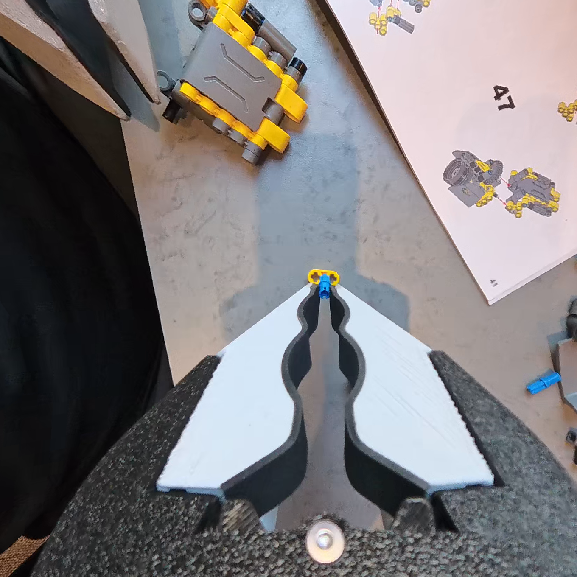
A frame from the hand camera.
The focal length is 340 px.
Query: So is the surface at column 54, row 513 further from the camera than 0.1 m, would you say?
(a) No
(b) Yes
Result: b
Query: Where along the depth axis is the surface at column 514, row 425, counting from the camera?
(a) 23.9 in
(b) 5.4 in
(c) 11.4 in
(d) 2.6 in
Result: d
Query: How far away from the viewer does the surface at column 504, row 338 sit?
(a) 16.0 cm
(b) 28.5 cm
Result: a
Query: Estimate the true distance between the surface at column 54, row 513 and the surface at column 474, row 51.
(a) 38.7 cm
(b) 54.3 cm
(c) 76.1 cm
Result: a
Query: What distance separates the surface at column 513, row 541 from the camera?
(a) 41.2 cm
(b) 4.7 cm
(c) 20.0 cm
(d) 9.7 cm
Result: b
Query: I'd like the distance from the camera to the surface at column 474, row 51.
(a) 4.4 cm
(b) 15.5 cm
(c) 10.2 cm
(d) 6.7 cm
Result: b
